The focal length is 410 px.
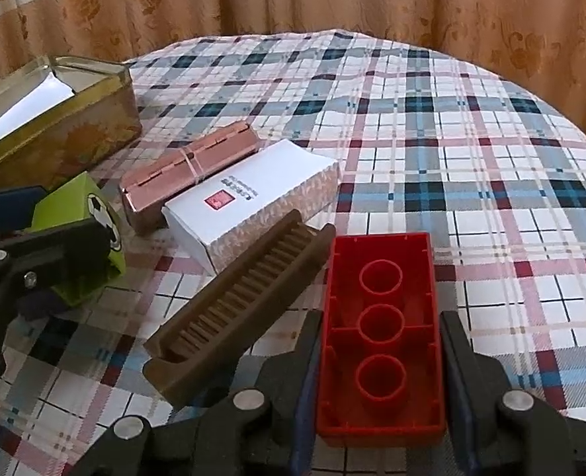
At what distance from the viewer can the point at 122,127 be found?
10.80 inches

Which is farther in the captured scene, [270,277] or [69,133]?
[69,133]

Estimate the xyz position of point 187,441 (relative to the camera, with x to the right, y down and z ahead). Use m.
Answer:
(-0.024, 0.042, 0.076)

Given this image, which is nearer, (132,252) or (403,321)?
(403,321)

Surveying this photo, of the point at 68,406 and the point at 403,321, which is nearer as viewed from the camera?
the point at 403,321

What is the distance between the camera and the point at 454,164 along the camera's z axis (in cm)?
21.4

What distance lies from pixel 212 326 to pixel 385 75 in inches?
10.24

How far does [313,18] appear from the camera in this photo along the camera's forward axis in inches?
21.55

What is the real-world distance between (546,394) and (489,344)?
2.9 centimetres

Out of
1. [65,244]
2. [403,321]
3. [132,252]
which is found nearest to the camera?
[403,321]

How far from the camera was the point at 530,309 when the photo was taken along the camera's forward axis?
135 mm

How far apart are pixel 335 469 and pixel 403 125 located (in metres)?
0.215

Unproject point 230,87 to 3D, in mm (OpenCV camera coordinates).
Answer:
(-60, -131, 342)

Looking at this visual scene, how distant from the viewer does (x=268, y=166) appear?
7.55 inches

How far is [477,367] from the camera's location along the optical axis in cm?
8.3

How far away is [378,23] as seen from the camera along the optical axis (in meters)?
0.518

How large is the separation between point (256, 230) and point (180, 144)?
13.3 centimetres

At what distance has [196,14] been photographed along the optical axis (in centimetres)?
61.1

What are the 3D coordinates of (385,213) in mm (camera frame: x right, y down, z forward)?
(45, -12, 195)

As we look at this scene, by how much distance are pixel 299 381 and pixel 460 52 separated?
0.598 meters

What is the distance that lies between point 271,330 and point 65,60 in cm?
36.2

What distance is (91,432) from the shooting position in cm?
12.9

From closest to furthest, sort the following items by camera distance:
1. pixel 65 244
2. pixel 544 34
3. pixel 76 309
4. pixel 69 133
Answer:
1. pixel 65 244
2. pixel 76 309
3. pixel 69 133
4. pixel 544 34
